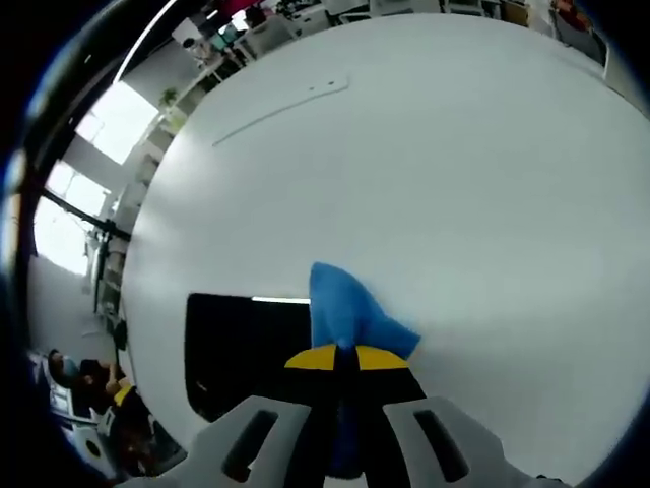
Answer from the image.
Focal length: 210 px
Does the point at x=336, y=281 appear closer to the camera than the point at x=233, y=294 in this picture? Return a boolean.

True

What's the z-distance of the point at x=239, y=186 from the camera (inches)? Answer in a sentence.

I'd estimate 10.0 in.

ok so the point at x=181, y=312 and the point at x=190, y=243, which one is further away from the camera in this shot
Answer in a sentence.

The point at x=190, y=243 is farther.

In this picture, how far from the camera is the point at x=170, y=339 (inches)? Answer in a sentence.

I'd estimate 8.9 in.

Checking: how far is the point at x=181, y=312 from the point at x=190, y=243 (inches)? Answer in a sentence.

The distance is about 4.0 in.

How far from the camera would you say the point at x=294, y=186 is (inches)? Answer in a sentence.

The point at x=294, y=186 sits about 8.4 in away.

